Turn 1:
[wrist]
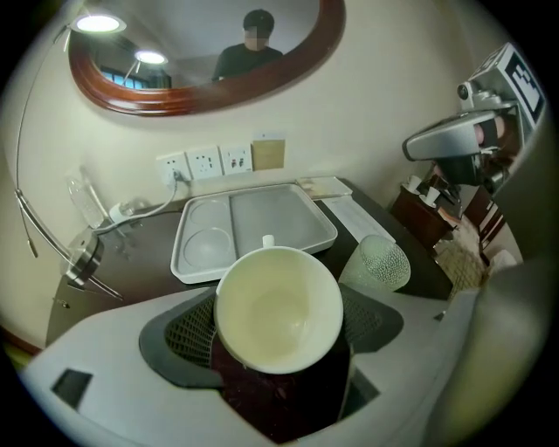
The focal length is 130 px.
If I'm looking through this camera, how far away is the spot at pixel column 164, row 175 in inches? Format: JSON {"result_in": 12.1}
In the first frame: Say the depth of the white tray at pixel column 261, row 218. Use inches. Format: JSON {"result_in": 11.8}
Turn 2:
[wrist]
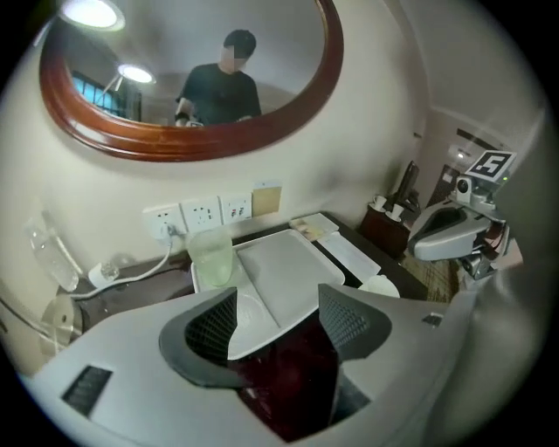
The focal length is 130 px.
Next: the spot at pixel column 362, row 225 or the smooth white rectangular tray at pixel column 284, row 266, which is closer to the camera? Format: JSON {"result": "smooth white rectangular tray at pixel column 284, row 266"}
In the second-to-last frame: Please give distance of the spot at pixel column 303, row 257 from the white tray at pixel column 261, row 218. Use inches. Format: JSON {"result_in": 8.4}
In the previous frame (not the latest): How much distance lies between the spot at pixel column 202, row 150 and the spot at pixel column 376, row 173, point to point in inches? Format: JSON {"result_in": 31.5}
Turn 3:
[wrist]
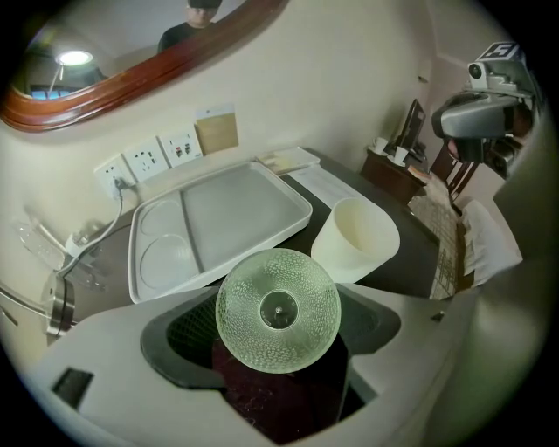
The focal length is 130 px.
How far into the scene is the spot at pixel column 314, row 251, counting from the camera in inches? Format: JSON {"result_in": 7.3}
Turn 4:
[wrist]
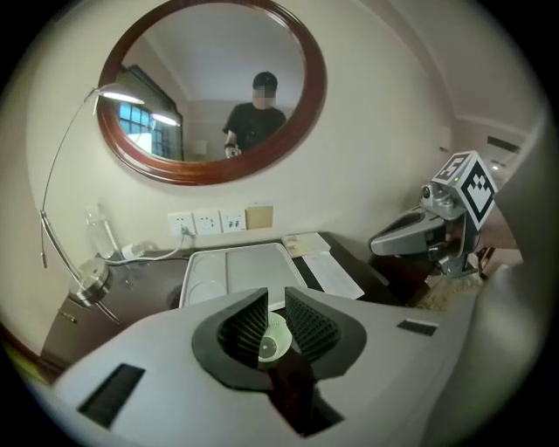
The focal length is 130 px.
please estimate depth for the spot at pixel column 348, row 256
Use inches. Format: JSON {"result_in": 18.9}
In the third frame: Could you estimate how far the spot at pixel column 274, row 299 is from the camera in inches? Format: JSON {"result_in": 3.0}
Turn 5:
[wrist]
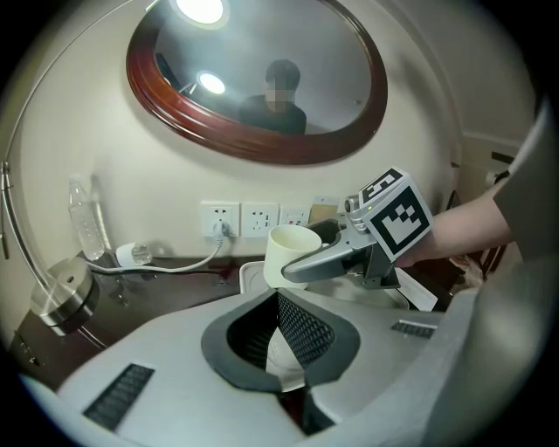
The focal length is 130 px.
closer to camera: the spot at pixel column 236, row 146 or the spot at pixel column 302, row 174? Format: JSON {"result": "spot at pixel column 236, row 146"}
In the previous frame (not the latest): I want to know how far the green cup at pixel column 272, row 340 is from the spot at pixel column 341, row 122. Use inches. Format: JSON {"result_in": 29.2}
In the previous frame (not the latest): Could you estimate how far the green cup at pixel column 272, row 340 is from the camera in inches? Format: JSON {"result_in": 8.8}
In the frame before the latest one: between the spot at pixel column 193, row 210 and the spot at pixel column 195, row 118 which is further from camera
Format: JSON {"result": "spot at pixel column 193, row 210"}
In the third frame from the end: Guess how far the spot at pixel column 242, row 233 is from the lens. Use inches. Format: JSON {"result_in": 8.2}
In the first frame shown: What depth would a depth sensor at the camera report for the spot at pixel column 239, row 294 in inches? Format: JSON {"result_in": 3.3}
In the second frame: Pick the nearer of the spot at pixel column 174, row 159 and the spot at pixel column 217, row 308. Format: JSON {"result": "spot at pixel column 217, row 308"}
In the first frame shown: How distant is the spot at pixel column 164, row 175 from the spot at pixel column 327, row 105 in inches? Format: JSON {"result_in": 21.6}
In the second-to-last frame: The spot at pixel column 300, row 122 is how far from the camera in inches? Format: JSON {"result_in": 15.1}
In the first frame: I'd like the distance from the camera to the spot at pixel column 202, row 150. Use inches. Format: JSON {"result_in": 12.3}
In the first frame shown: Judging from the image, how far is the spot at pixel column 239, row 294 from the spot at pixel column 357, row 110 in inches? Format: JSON {"result_in": 24.4}
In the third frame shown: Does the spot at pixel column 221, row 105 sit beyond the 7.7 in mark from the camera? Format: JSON {"result": true}
